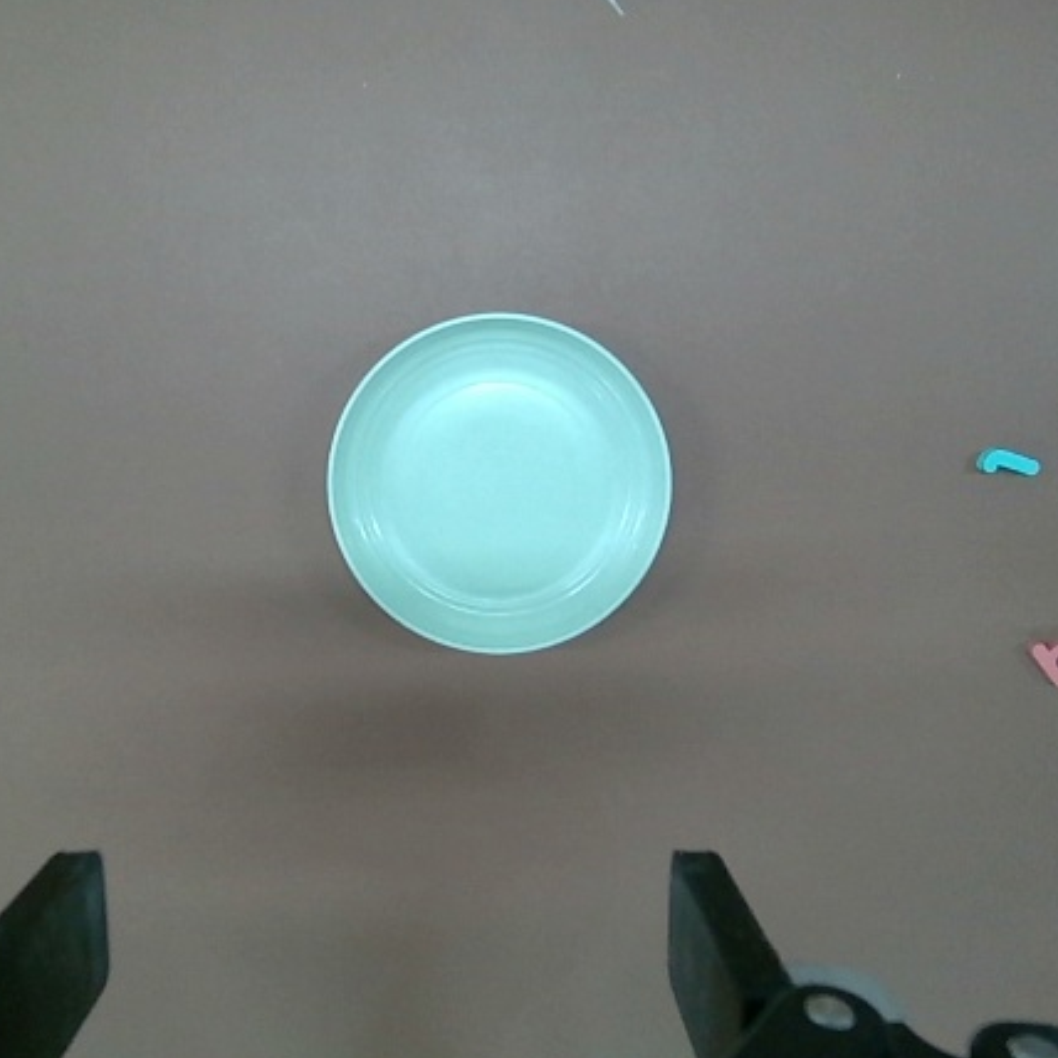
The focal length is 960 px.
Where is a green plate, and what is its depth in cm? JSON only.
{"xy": [500, 475], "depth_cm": 57.1}
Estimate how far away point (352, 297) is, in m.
0.562
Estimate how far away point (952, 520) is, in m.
0.572
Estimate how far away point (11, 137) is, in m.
0.552
